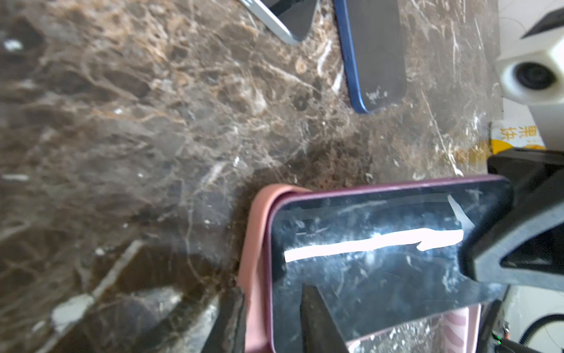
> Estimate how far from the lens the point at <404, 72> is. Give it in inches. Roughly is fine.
8 inches
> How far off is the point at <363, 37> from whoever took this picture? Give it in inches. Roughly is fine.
6 inches
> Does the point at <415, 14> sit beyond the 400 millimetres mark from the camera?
no
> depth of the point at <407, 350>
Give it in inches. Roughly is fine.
9 inches
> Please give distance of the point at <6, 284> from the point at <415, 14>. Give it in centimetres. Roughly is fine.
30 centimetres
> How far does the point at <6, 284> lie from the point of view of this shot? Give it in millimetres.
65 millimetres
